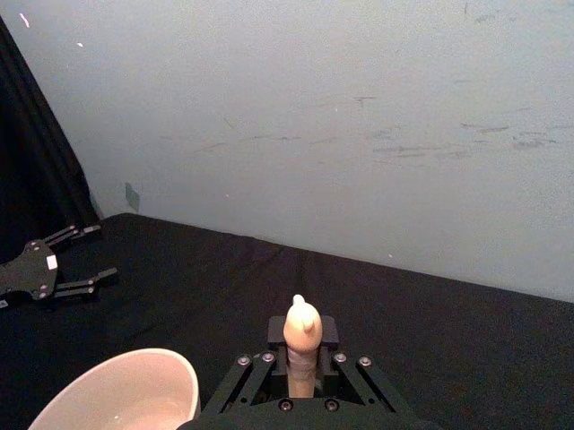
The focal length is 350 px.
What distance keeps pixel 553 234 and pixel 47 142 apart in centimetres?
101.3

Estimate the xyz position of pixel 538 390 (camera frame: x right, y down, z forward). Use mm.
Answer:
(206, 142, 285)

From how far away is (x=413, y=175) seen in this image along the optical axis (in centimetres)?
39.7

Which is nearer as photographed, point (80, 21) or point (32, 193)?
point (80, 21)

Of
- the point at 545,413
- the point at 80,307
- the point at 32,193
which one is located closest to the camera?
the point at 545,413

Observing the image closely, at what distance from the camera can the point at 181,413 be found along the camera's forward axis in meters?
0.299

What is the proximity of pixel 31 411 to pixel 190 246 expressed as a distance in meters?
0.322

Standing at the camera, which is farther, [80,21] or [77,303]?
[80,21]

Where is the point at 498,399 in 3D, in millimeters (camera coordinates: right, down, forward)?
(174, 151, 285)

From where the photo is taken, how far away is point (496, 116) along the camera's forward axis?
32.3 centimetres

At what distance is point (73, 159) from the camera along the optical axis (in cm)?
90.5

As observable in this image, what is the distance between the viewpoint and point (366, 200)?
450mm

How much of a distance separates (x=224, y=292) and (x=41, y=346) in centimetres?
24.8

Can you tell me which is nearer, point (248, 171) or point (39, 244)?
point (39, 244)

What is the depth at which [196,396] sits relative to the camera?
25.5 centimetres

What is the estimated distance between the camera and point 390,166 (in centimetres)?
40.9

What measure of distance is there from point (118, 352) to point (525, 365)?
1.400 feet

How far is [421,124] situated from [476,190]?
0.090 meters

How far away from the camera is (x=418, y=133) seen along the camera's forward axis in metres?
0.373

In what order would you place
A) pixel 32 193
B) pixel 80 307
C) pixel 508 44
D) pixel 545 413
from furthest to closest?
pixel 32 193 → pixel 80 307 → pixel 508 44 → pixel 545 413

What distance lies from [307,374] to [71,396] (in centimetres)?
24.5

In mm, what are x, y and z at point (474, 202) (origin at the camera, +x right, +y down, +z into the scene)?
(201, -14, 371)

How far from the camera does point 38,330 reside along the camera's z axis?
0.497 meters
